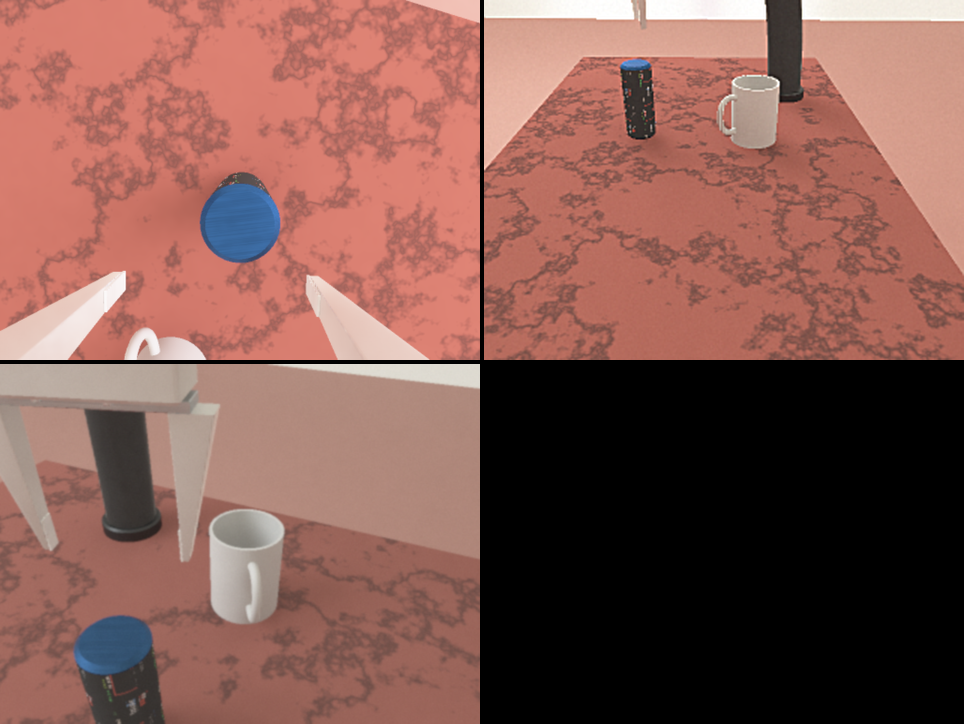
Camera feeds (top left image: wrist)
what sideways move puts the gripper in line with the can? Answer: right by 11 mm
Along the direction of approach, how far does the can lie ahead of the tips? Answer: 67 mm
